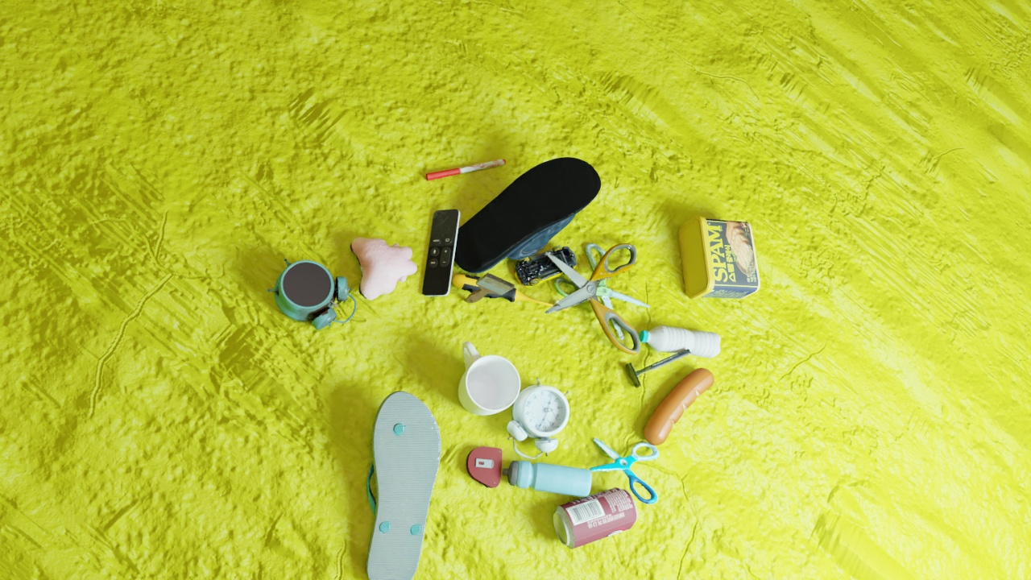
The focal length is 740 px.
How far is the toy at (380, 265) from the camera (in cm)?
112.3
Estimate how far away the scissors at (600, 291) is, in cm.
123.2
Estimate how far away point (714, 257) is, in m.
1.238
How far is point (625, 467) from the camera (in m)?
1.119
